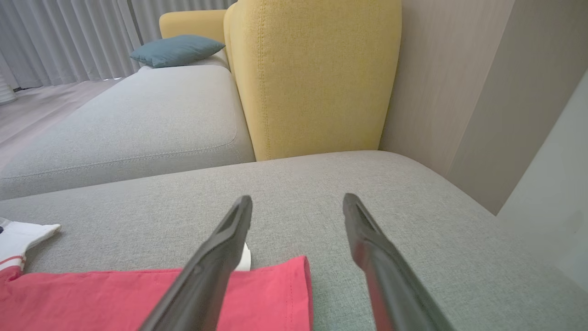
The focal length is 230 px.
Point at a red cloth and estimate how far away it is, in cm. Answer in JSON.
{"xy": [98, 300], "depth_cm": 17.4}
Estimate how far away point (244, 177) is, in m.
0.338
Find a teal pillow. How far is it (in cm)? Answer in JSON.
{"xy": [172, 52], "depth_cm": 131.9}
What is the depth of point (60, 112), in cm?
181.6
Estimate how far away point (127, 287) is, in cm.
18.4
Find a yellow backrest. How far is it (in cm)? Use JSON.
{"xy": [313, 48], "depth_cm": 39.1}
